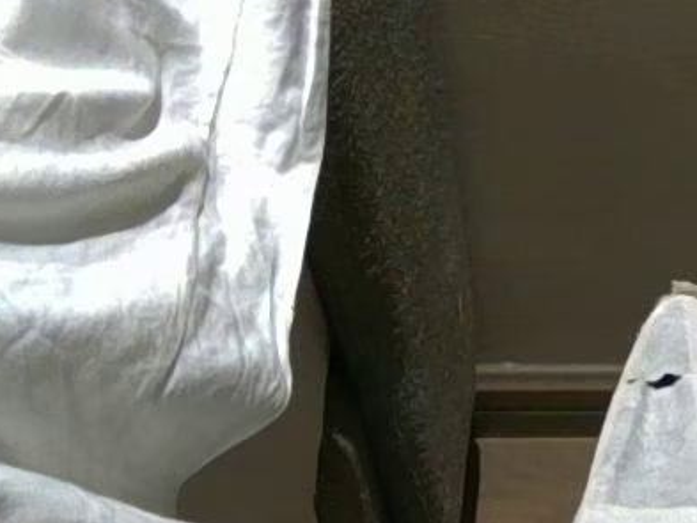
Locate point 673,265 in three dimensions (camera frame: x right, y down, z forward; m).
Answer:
(0.259, 0.002, 0.887)

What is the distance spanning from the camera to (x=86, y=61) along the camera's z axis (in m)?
0.38

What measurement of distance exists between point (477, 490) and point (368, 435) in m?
0.35

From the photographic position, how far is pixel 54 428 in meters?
0.31

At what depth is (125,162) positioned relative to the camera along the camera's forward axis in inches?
14.21

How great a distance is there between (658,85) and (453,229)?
177mm

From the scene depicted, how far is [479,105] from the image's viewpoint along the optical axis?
82.6 centimetres

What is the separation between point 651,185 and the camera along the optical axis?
84.3 centimetres

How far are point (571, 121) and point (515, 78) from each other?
0.172 ft

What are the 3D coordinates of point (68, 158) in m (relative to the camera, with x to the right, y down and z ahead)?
(-0.074, -0.027, 0.346)

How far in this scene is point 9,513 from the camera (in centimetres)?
27.4

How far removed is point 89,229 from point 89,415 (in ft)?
0.19

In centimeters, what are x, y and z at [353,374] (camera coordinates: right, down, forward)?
(0.5, 6.4, 64.4)

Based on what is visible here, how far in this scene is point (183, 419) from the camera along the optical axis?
0.34 metres

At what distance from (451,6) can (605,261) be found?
24.7 cm

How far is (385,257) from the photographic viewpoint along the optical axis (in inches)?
23.67

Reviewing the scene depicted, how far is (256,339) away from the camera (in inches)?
14.49

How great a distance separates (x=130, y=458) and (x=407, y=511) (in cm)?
41.1
